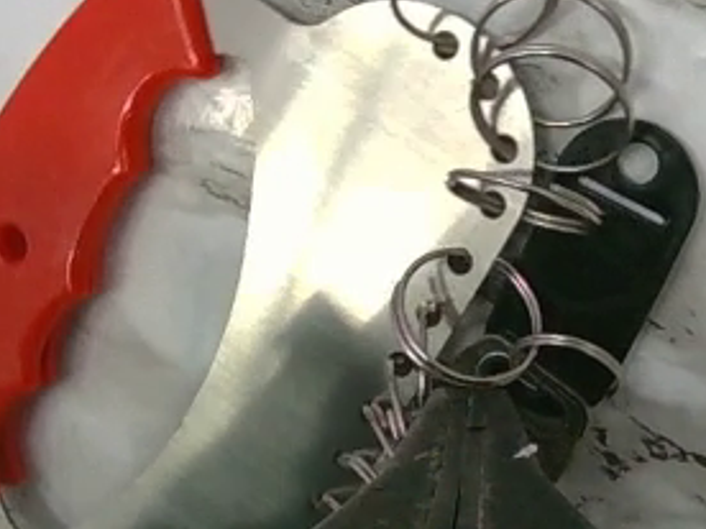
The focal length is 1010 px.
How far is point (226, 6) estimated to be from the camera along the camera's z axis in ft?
0.54

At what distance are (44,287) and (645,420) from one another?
10.6 centimetres

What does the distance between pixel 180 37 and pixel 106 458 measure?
0.08 meters

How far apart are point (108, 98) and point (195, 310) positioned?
3.9 cm

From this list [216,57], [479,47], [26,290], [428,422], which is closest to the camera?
[428,422]

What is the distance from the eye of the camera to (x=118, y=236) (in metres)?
0.19

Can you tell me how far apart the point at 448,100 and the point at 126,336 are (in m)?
0.08

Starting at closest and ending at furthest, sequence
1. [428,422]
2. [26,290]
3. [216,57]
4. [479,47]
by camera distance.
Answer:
[428,422] < [479,47] < [216,57] < [26,290]

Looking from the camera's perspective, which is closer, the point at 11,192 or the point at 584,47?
the point at 584,47

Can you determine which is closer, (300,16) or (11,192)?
(300,16)

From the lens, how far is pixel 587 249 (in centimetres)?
14.5

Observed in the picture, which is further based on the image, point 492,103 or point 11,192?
point 11,192

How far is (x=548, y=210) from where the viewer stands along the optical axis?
0.15 metres

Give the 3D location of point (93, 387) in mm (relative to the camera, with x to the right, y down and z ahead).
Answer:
(-48, 23, 198)

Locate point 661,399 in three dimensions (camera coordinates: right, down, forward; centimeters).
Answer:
(4.8, 2.1, 15.0)

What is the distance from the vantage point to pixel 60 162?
0.18 meters

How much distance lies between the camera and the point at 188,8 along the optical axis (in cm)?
16.5

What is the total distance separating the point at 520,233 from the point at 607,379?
26 millimetres

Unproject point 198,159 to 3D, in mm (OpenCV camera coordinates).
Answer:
(-25, -18, 176)

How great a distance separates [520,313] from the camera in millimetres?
151

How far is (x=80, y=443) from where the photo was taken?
0.666 feet

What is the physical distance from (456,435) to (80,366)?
3.96 inches

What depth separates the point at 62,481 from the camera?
207mm
